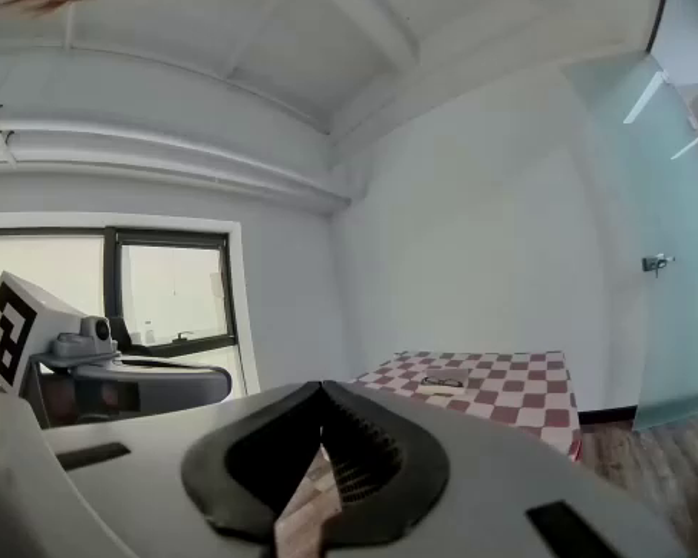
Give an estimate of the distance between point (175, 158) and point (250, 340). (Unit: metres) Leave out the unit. 1.31
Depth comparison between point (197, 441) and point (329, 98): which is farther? point (329, 98)
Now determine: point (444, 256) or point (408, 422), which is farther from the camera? point (444, 256)
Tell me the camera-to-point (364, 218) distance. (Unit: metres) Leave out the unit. 2.07
